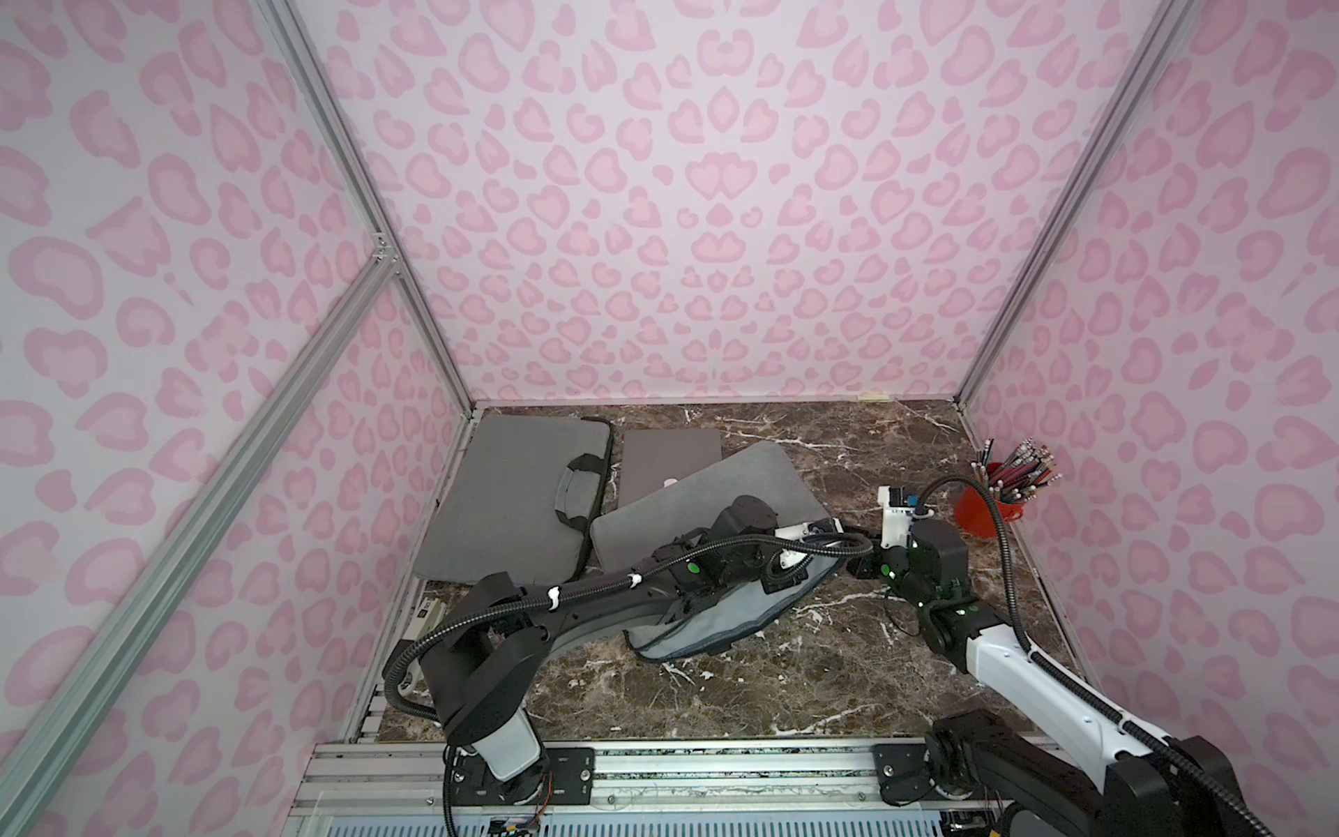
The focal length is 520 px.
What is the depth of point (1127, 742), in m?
0.439
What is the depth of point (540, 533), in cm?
98.7
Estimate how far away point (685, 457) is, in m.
1.130
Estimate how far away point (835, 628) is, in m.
0.890
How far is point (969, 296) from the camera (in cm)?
106.9
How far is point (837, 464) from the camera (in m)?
1.117
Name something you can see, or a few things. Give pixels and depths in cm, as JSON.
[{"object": "pens bundle in cup", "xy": [1012, 477], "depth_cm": 92.2}]
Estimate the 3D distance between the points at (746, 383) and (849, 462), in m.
0.302
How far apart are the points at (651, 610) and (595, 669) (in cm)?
37.4
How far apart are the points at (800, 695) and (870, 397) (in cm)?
72.9
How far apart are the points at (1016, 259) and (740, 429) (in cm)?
63.3
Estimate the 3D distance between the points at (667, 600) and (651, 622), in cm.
3.1
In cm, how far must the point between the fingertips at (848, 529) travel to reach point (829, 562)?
6.7
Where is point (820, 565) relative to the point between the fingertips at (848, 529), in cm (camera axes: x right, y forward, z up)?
-5.1, -2.0, -5.6
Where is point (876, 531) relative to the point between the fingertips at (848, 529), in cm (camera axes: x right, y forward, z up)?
1.8, -7.8, 0.8
